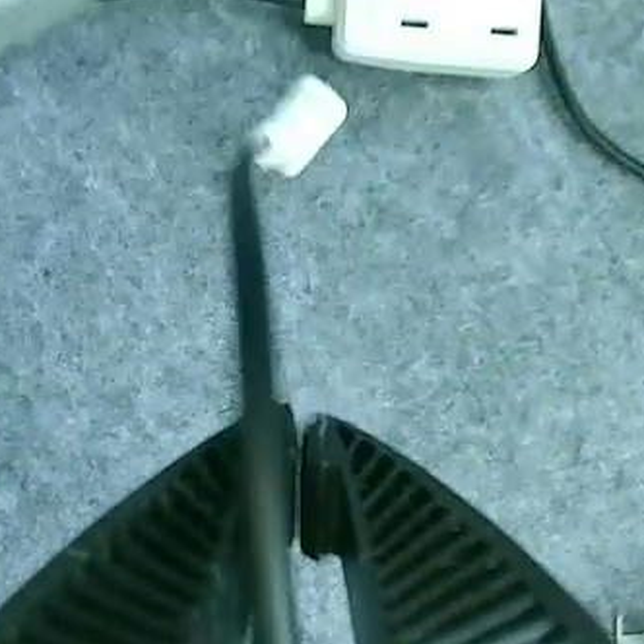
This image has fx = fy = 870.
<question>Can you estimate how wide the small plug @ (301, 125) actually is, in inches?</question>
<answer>0.6 inches.</answer>
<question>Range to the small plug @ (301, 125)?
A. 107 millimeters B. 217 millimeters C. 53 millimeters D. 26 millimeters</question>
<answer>B</answer>
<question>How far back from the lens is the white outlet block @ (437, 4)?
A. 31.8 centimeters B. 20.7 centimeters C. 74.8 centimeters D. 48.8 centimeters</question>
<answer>B</answer>
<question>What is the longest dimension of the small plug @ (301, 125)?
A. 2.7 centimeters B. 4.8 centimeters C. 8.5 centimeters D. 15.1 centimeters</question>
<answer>A</answer>
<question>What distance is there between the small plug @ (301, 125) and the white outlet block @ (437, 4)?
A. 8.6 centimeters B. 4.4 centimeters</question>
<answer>B</answer>
